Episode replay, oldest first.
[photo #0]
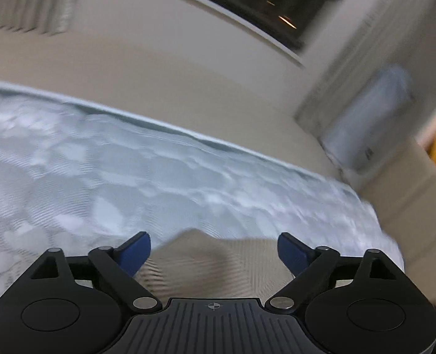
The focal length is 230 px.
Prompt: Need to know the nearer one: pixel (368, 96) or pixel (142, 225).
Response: Should be pixel (142, 225).

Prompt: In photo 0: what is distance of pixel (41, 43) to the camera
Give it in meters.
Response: Roughly 0.591 metres.

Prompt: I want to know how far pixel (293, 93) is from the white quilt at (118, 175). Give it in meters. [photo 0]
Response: Straight line: 1.370 metres.

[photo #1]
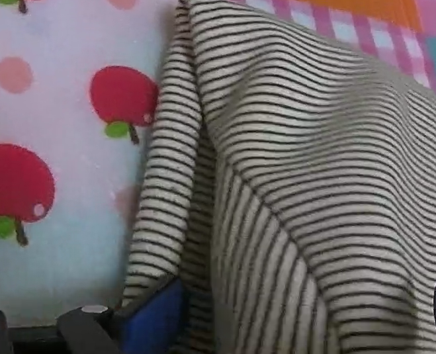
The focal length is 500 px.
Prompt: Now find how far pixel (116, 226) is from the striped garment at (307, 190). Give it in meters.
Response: roughly 0.064 metres

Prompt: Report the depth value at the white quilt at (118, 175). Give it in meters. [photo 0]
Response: Approximately 0.262 metres.

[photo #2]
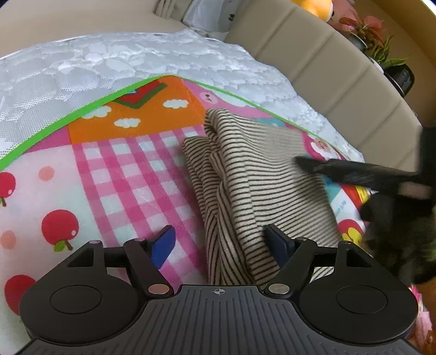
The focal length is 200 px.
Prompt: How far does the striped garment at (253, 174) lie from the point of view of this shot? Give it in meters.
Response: That's 0.149 metres.

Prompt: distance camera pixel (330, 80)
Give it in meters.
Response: 0.629 metres, roughly.

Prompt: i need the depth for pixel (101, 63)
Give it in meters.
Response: About 0.251 metres.

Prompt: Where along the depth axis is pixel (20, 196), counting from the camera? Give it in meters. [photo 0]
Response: I'd estimate 0.169 metres.

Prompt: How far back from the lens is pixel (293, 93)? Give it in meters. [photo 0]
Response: About 1.372 metres.

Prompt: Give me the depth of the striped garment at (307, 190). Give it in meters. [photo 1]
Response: Around 0.143 metres.

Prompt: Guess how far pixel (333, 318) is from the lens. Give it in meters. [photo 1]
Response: The camera is 0.123 metres from pixel (333, 318).

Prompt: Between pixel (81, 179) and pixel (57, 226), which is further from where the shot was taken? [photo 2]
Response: Looks like pixel (81, 179).

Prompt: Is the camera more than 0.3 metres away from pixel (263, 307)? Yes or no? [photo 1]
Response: No

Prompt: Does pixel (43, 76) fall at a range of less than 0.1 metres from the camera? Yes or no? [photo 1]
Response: No

